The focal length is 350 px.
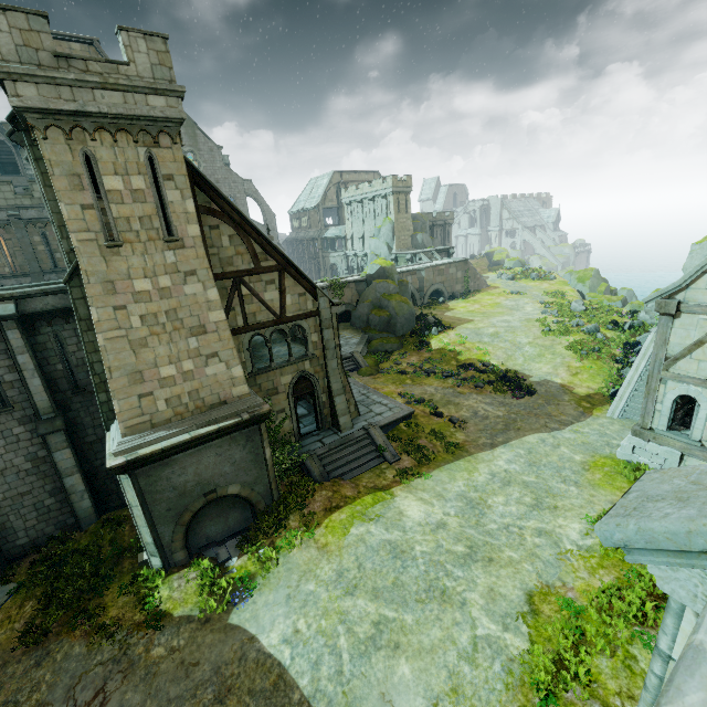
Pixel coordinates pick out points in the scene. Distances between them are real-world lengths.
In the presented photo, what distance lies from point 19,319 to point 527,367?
29.9 meters

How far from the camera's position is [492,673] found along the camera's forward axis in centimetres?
912

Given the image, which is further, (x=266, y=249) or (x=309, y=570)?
(x=266, y=249)

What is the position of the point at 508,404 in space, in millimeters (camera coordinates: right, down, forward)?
(9803, 3245, 22328)

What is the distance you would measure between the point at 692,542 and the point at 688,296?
53.0ft

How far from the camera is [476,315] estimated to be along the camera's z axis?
127ft

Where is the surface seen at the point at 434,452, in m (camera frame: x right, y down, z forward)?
(4.17, 5.08, 18.17)

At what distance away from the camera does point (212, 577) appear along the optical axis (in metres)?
12.5

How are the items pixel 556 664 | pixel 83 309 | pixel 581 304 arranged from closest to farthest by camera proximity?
1. pixel 556 664
2. pixel 83 309
3. pixel 581 304

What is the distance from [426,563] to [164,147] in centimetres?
1584

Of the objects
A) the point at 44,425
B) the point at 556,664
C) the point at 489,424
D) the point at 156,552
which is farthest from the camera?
the point at 489,424

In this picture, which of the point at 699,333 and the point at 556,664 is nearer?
the point at 556,664

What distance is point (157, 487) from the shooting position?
12.1 meters

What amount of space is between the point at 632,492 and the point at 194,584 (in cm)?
1403

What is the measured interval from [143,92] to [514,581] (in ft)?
60.0

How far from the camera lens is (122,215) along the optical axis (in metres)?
10.6

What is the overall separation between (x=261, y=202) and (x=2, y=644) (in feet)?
211

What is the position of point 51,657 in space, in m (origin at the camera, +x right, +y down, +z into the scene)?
(-9.01, 9.07, 10.54)

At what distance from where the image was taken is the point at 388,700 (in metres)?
8.98

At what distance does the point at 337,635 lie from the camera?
1023cm

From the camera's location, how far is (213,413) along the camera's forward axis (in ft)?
42.1

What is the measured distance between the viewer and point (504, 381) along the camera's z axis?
2495cm

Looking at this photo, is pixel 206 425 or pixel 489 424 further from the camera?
pixel 489 424
